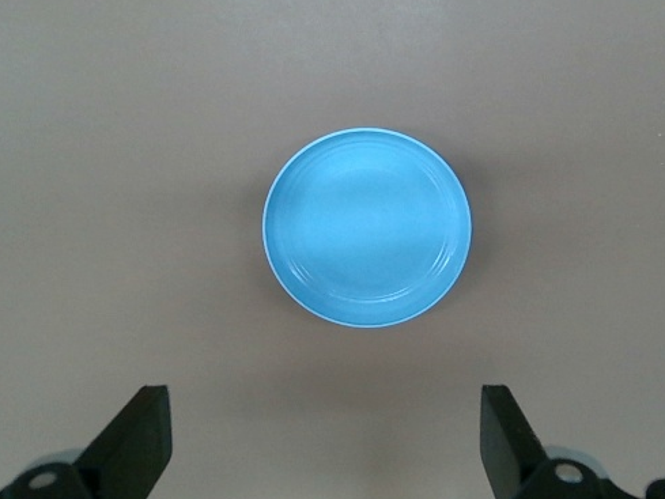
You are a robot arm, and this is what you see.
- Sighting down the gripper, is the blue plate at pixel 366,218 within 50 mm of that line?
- Yes.
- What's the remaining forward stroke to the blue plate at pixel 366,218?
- 35.4 cm.
